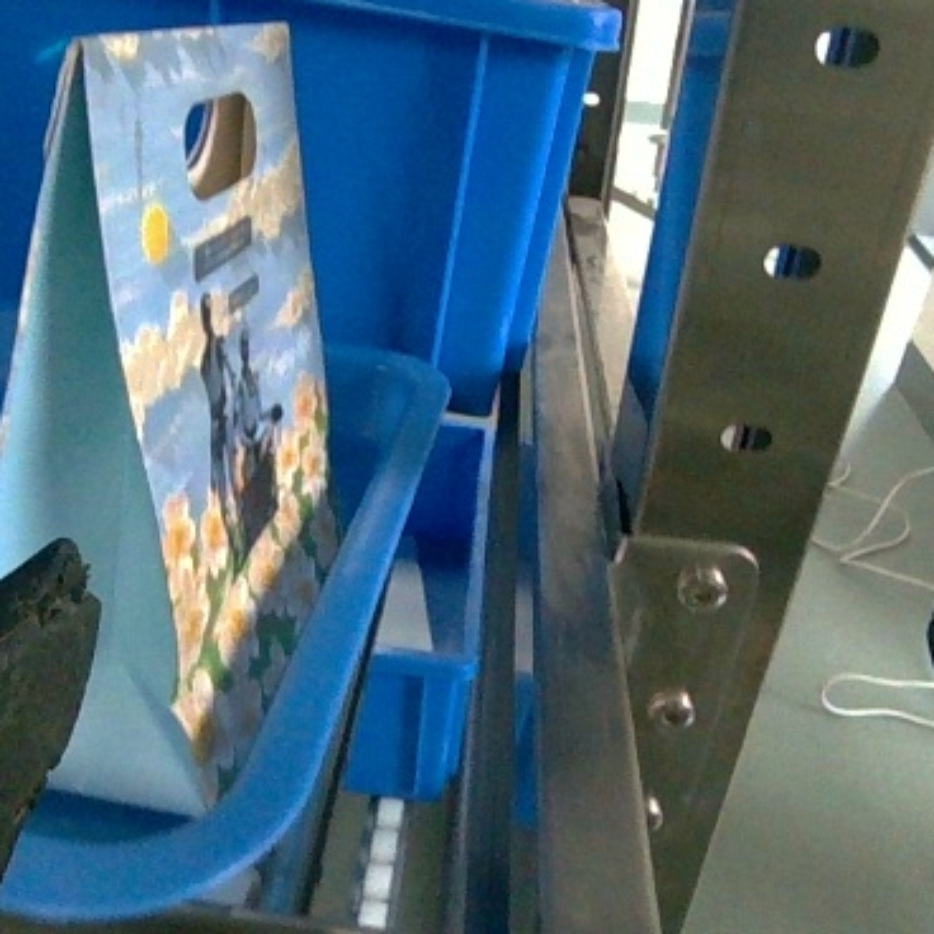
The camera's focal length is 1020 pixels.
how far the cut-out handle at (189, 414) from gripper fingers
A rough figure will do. About 12 centimeters
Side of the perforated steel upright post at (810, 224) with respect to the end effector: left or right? Right
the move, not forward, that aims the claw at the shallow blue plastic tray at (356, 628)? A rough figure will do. 3 centimeters left, 10 centimeters down
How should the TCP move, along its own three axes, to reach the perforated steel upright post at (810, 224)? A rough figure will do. 8 centimeters right, 2 centimeters down, 14 centimeters forward
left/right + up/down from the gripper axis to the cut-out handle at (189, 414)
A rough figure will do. 6 centimeters left, 5 centimeters down
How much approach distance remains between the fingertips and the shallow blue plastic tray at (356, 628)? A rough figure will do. About 9 centimeters
